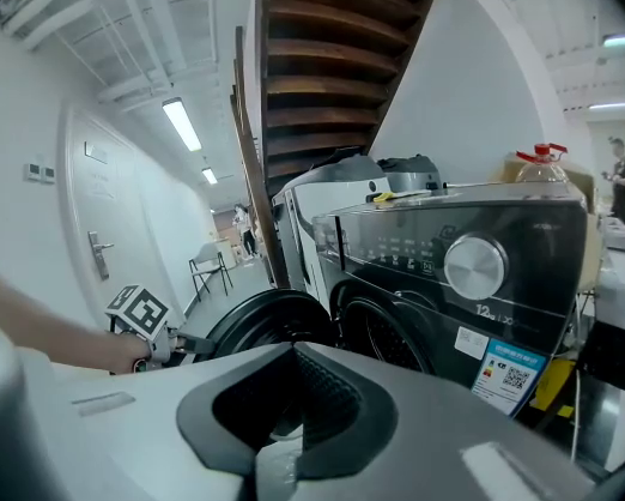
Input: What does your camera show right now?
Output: My gripper is in front of a dark front-loading washing machine in a white-walled room, with a wooden staircase above and a person's arm at the left.
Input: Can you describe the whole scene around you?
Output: A dark front-loading washing machine with a silver dial stands ahead of my gripper, with other appliances behind it under a wooden staircase. On the left, an arm with a black-and-white marker cube at the wrist reaches in, near a white door and a folding chair. A few people are in the background of the bright, white-walled room.
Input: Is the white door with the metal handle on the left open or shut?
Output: It is shut.
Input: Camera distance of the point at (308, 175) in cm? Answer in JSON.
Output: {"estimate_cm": 84}
